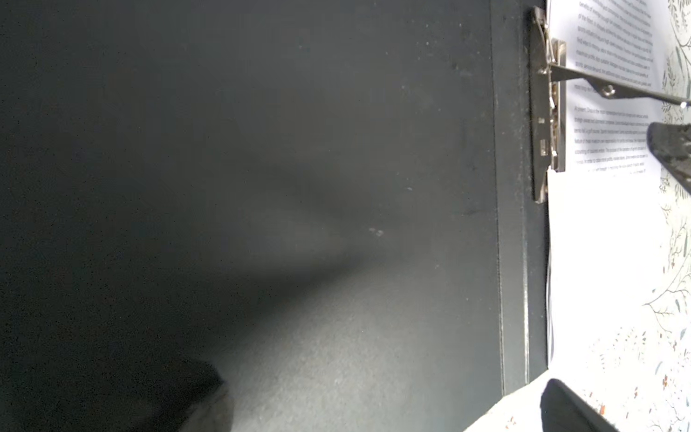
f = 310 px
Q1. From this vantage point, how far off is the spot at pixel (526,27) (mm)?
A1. 160 mm

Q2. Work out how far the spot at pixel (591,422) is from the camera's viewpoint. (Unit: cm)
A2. 6.7 cm

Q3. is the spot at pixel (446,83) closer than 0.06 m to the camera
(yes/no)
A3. no

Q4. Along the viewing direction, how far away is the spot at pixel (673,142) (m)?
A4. 0.126 m

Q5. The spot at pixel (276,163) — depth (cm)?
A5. 10.2 cm

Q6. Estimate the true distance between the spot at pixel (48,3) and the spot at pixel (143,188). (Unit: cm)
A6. 4.2 cm

